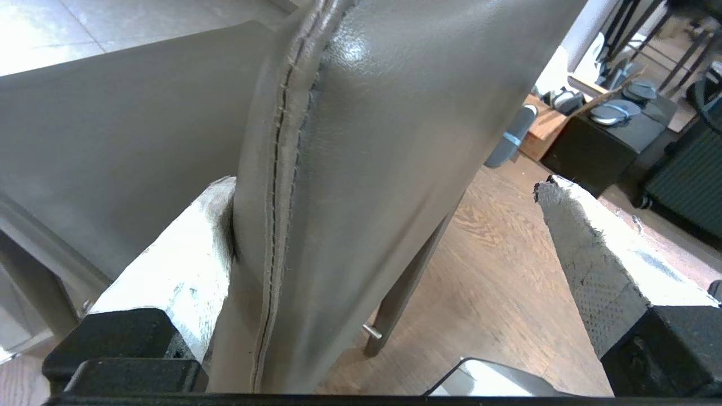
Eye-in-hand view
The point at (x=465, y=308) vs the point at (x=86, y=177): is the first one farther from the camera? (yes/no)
yes
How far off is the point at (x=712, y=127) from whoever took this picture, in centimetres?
About 119.1 cm.
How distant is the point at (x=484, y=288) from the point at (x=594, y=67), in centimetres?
Around 127.1 cm, point to point.
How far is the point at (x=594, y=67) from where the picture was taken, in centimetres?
Maybe 163.2 cm.
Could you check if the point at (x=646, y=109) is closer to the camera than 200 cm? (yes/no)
yes
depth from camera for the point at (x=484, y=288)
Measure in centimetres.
It's about 102.8 cm away.
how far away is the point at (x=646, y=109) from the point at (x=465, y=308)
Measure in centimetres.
About 122.1 cm.
